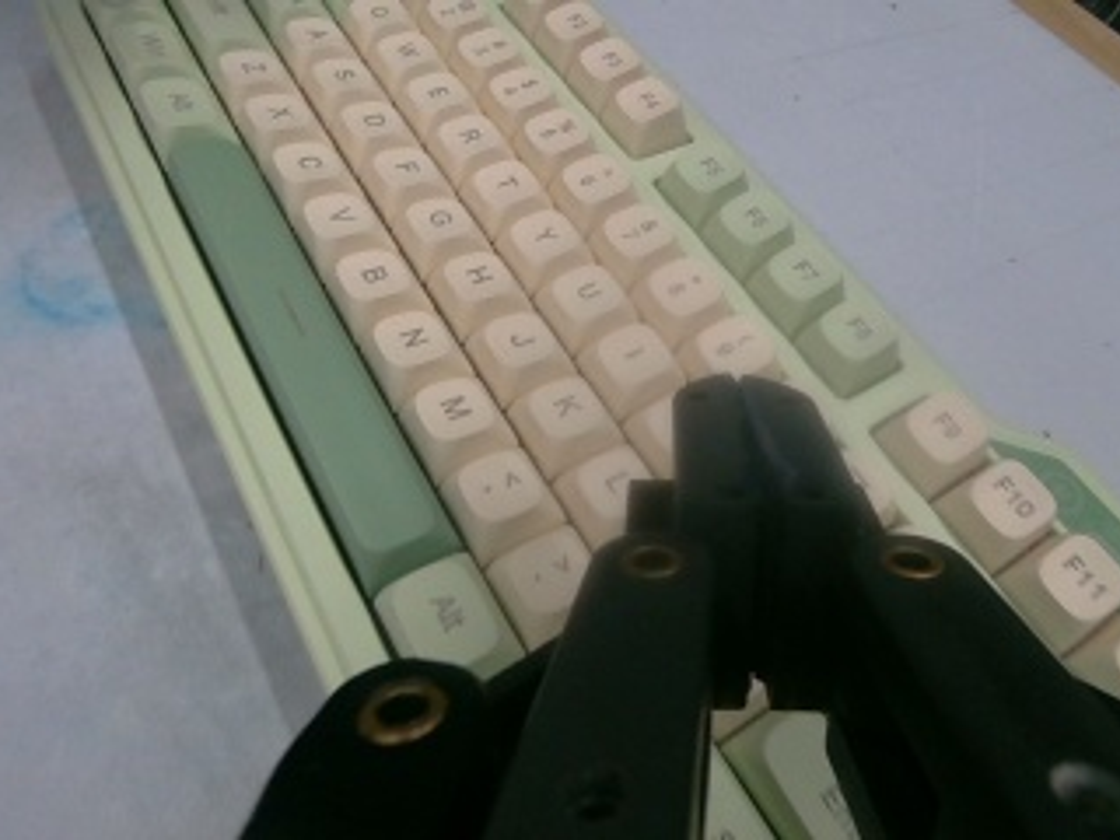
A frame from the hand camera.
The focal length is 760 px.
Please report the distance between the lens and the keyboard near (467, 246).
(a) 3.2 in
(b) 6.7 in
b
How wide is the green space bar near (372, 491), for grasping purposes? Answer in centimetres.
1.7 cm
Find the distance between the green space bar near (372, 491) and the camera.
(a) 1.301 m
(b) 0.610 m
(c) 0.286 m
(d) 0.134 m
d
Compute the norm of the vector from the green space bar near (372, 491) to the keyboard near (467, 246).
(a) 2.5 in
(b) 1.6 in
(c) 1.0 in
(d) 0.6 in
a
